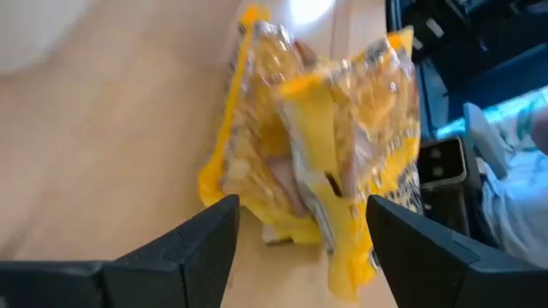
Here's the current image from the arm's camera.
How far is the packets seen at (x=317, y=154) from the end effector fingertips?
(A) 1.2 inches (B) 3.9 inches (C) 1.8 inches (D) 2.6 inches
A
